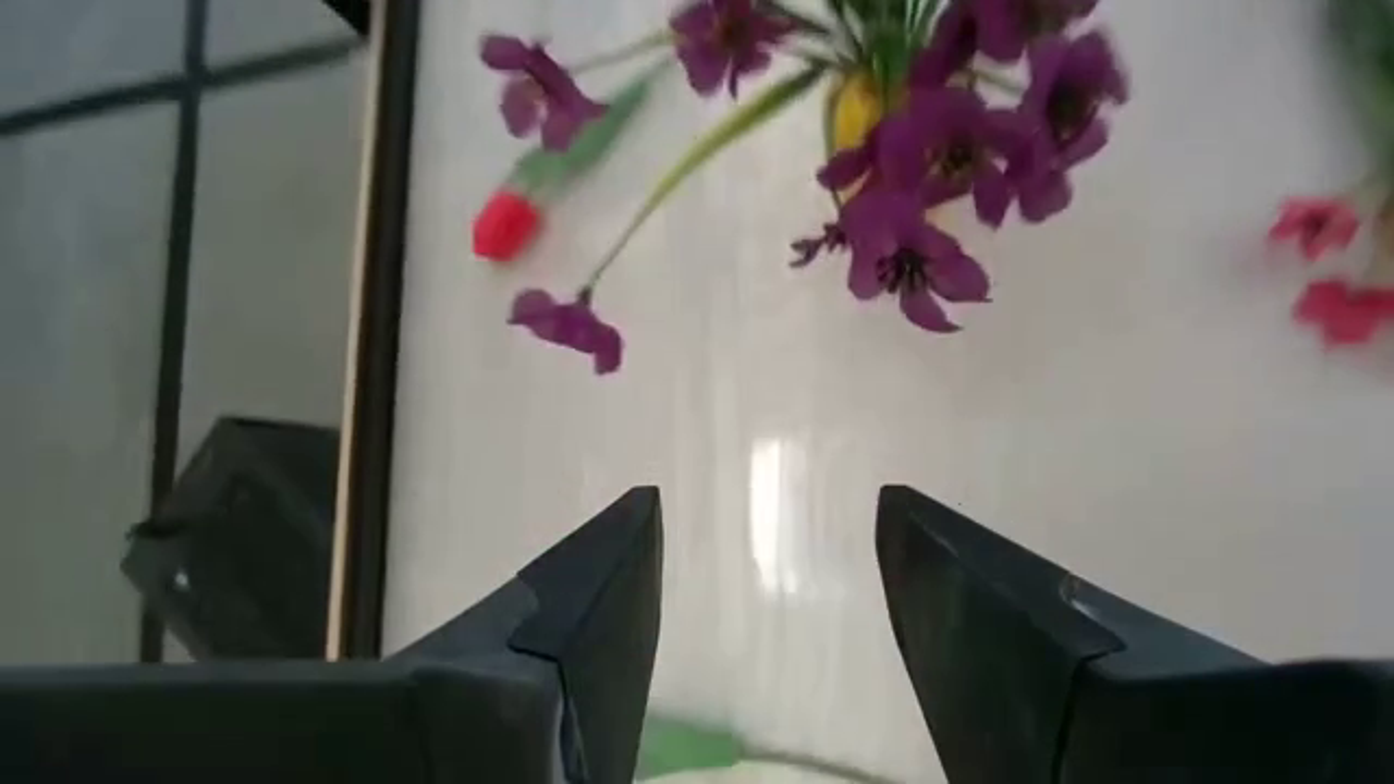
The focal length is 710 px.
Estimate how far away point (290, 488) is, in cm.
83.8
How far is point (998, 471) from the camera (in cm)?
37.3
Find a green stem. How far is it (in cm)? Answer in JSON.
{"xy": [645, 44], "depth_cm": 46.6}
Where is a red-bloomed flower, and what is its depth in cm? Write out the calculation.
Position in the image: (1318, 221)
Endpoints: (1303, 251), (1329, 199)
Span in pixels = √((1329 - 1303)² + (251 - 199)²) = 58 px
Real span ≈ 2.9 cm
Depth = focal length · real span / span in pixels = 710 · 2.9 / 58 = 35.5 cm
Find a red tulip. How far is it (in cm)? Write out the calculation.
Position in the image: (510, 216)
Endpoints: (478, 253), (530, 201)
Span in pixels = √((530 - 478)² + (253 - 201)²) = 74 px
Real span ≈ 4.7 cm
Depth = focal length · real span / span in pixels = 710 · 4.7 / 74 = 45.1 cm
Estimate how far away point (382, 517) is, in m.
0.47
